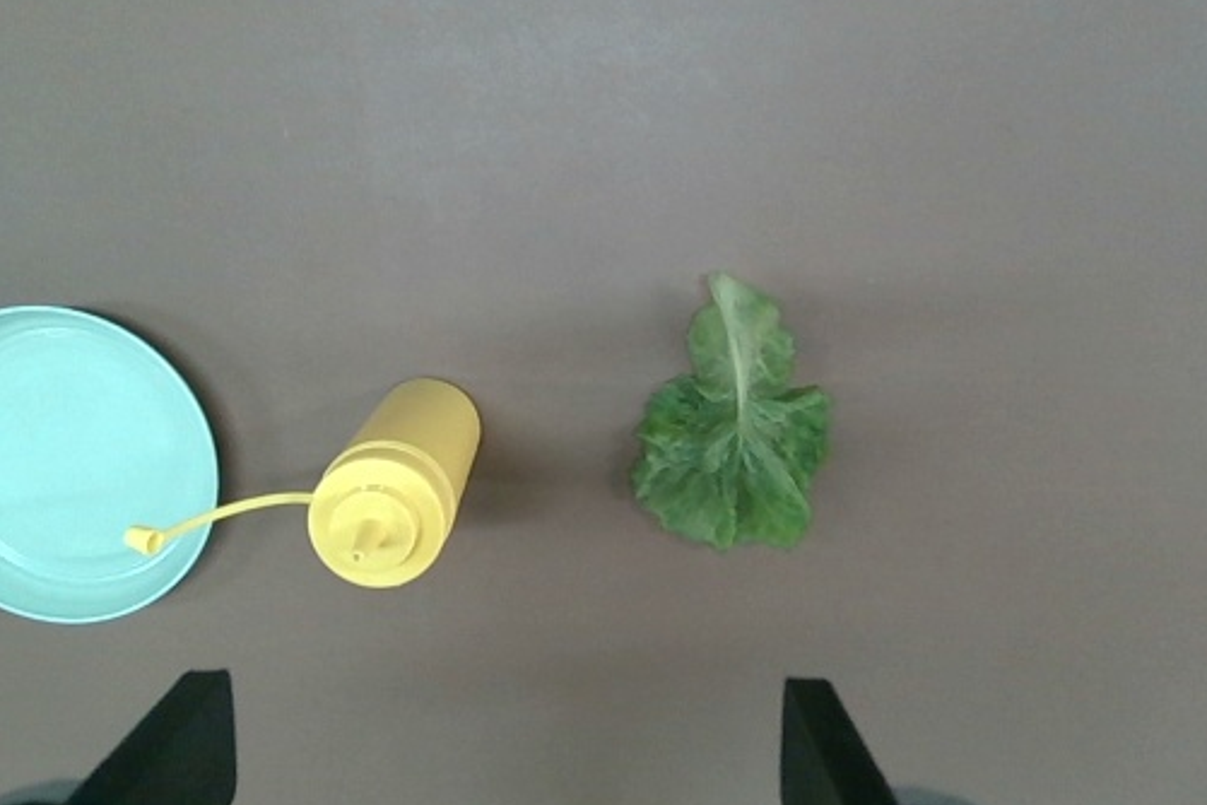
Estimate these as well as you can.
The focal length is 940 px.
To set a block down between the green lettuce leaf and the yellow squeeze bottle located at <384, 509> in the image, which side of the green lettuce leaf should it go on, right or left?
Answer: Left
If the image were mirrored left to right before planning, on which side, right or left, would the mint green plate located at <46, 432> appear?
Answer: Right
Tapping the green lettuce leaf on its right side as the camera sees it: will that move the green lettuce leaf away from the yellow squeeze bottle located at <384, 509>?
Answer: No
